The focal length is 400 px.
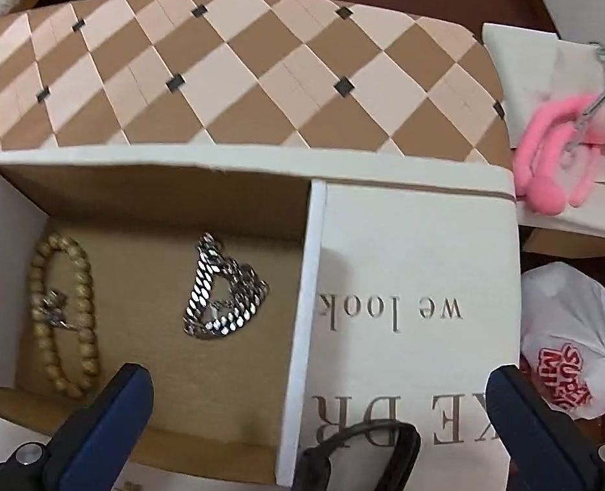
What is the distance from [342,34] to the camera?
0.936 ft

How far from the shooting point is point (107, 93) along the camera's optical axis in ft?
0.86

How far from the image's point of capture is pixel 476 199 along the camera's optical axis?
24.2 centimetres

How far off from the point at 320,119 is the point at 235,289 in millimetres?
124

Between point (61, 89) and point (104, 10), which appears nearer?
point (61, 89)

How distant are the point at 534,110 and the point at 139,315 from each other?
0.66 m

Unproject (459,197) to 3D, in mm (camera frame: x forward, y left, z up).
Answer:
(242, -100, 31)

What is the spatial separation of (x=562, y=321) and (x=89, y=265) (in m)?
0.63

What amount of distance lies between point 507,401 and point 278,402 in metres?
0.14

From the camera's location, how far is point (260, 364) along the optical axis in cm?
20.5

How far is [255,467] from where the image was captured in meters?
0.15

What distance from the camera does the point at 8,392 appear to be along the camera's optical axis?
17.2 cm

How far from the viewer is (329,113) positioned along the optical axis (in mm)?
259

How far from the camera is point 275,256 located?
22.3 centimetres

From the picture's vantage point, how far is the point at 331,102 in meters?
0.26

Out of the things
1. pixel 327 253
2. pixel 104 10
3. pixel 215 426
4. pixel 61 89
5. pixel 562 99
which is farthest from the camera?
pixel 562 99

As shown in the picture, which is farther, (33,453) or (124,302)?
(124,302)

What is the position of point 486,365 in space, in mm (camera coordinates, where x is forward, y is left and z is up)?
(208, -106, -70)

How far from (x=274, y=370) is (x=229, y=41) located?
9.47 inches

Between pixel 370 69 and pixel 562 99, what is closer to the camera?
pixel 370 69

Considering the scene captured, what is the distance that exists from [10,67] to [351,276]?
1.188ft

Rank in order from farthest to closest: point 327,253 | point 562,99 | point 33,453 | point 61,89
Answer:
point 562,99
point 61,89
point 327,253
point 33,453

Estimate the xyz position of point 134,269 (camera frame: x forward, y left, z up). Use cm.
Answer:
(21.9, 9.8, -1.4)
